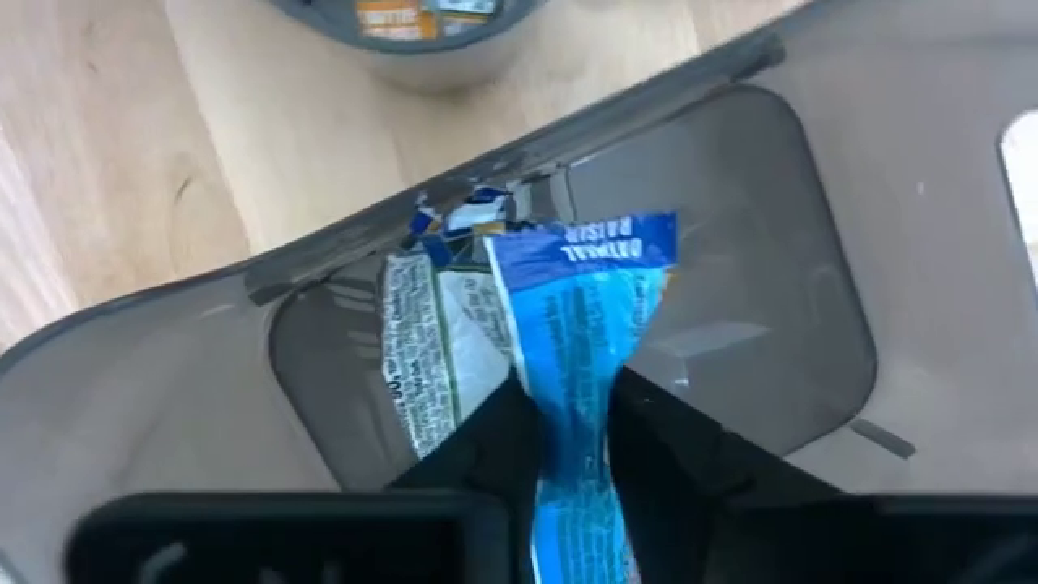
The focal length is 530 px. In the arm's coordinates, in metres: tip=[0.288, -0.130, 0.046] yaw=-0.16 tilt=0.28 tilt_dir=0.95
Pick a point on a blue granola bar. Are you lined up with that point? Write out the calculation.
Blue granola bar: at (578, 351)
Going straight down, the gripper lands at: (572, 384)
Gap right in the image ≈ -0.005 m
Gap up in the image ≈ 0.013 m
Image right, in the arm's axes = (cos(yaw), sin(yaw)) = (cos(-0.16), sin(-0.16)) = (0.987, -0.159)
Image up, in the arm's axes = (-sin(yaw), cos(yaw)) = (0.159, 0.987)
Move = gap right × image right + gap up × image up = -0.005 × (0.987, -0.159) + 0.013 × (0.159, 0.987) = (-0.003, 0.014) m
New position = tip + move = (0.288, -0.130) + (-0.003, 0.014) = (0.285, -0.116) m
Distance to move = √((-0.003)² + 0.014²) = 0.014 m
Lined up (within 0.02 m)? 0.014 < 0.02, so yes
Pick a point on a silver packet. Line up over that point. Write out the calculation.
Silver packet: at (425, 357)
Going straight down, the gripper lands at: (572, 384)
Gap right in the image ≈ -0.030 m
Gap up in the image ≈ 0.006 m
Image right, in the arm's axes = (cos(yaw), sin(yaw)) = (cos(-0.16), sin(-0.16)) = (0.987, -0.159)
Image up, in the arm's axes = (-sin(yaw), cos(yaw)) = (0.159, 0.987)
Move = gap right × image right + gap up × image up = -0.030 × (0.987, -0.159) + 0.006 × (0.159, 0.987) = (-0.029, 0.011) m
New position = tip + move = (0.288, -0.130) + (-0.029, 0.011) = (0.259, -0.119) m
Distance to move = √((-0.029)² + 0.011²) = 0.031 m
Already lined up (within 0.02 m)? 0.031 ≥ 0.02, so no
